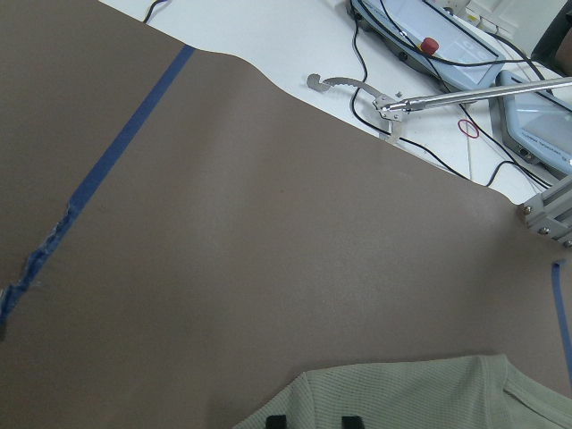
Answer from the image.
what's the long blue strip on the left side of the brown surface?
It looks like a strip of blue tape.

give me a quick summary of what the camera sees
A brown tabletop marked with blue tape, with a greenish-grey piece of fabric at the near edge and cables, a metal arm and other hardware on a white surface behind it.

Work out which of the point at (264, 315) and the point at (503, 181) is closer to the camera. Tell me briefly.
Looks like the point at (264, 315).

Depth order question: does the point at (403, 233) come after the shirt seen at (403, 394) going away from the camera? Return a boolean.
true

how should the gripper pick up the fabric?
Pinch a fold or edge gently.

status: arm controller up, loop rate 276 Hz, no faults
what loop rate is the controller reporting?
It's reporting a loop rate of 276 Hz.

Please tell me the depth of the point at (455, 168) as seen from the camera. Round it. Tell me briefly.
It's about 62 cm away.

